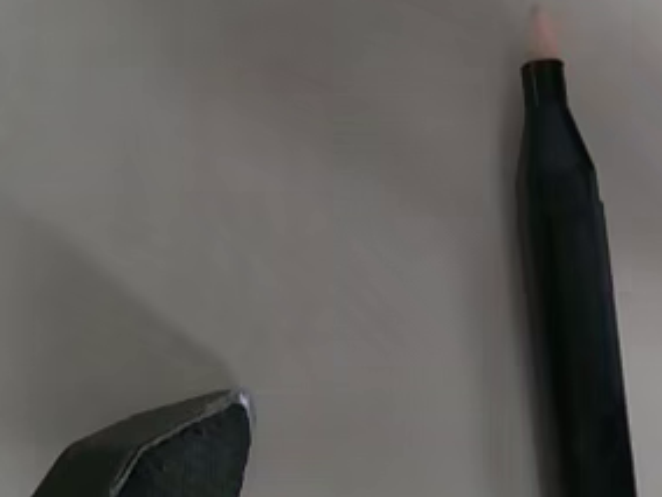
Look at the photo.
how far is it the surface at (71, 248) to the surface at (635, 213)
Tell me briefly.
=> ~0.064 m
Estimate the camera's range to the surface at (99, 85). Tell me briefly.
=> About 0.110 m.
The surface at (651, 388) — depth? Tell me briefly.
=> The surface at (651, 388) sits about 0.102 m away.
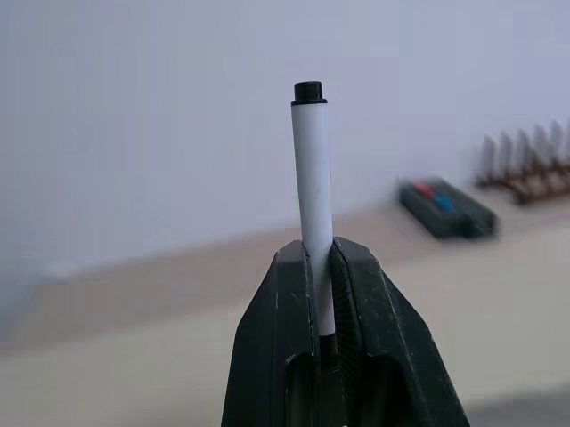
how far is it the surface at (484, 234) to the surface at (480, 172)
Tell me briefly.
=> ~0.225 m
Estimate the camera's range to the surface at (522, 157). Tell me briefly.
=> About 0.676 m.
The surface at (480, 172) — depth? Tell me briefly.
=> The surface at (480, 172) sits about 0.674 m away.
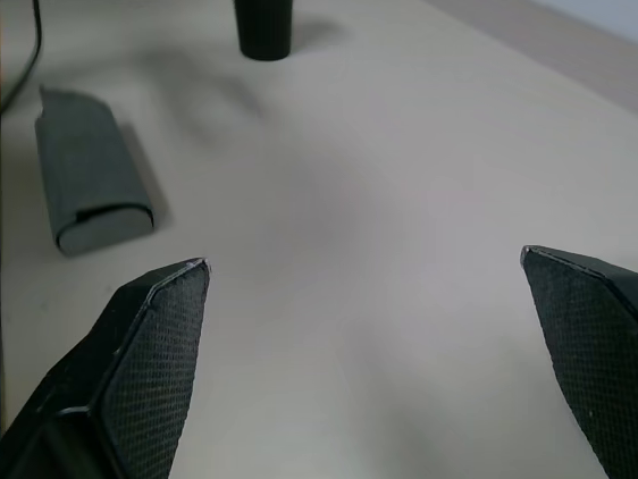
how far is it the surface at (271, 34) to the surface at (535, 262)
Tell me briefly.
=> ~0.474 m
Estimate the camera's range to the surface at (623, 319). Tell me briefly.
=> About 0.067 m.
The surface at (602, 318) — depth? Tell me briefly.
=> The surface at (602, 318) sits about 0.072 m away.
